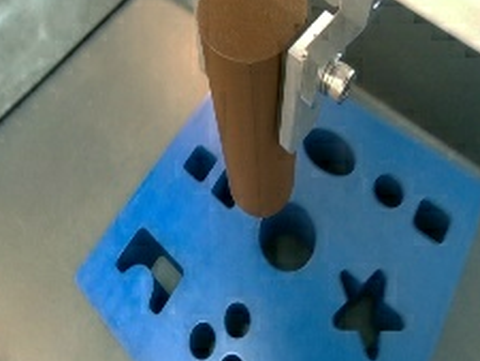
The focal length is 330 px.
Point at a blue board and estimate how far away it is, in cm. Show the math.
Pixel: (376, 229)
Edges: (120, 212), (439, 326)
Size in pixels = √((439 − 120)² + (326 − 212)²) = 339 px
Real size ≈ 24.3 cm
Depth = focal length × real size ÷ size in pixels = 330 × 24.3 ÷ 339 = 23.7 cm
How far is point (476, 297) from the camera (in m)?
0.26
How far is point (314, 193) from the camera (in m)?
0.26
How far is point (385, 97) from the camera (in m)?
0.34
